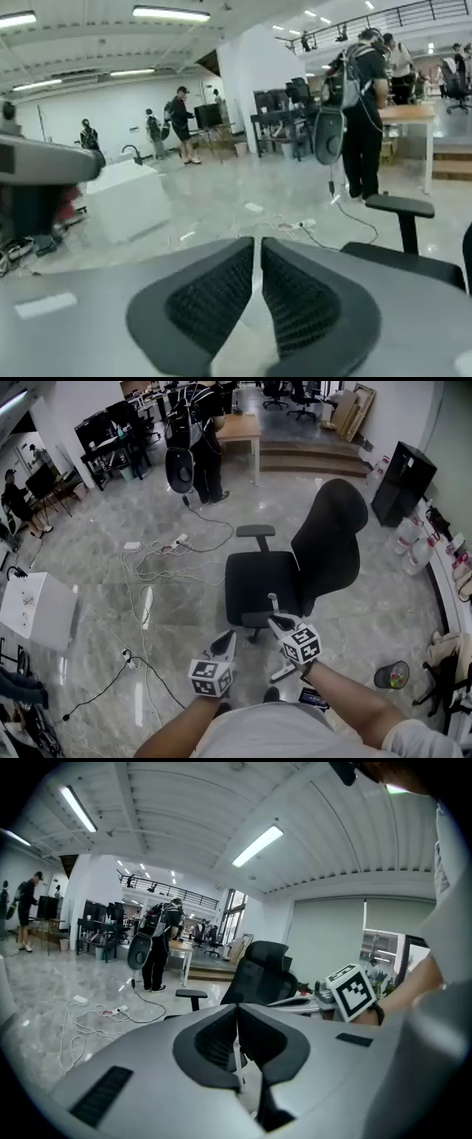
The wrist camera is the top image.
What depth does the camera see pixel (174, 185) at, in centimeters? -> 341.6 cm
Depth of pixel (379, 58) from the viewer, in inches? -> 40.9 in
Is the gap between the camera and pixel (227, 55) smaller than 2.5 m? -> no
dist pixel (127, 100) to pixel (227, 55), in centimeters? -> 326.5 cm
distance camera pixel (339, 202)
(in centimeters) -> 180.5 cm
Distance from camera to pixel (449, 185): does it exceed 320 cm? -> no
